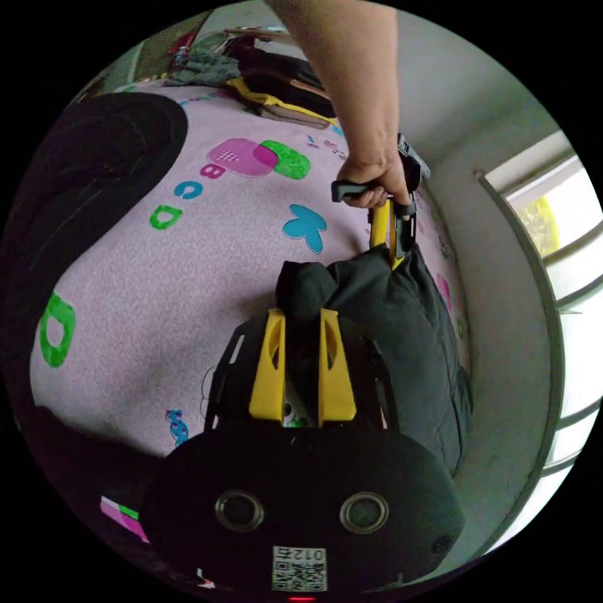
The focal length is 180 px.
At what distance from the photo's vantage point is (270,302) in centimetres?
18.3

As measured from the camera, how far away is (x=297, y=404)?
0.541ft
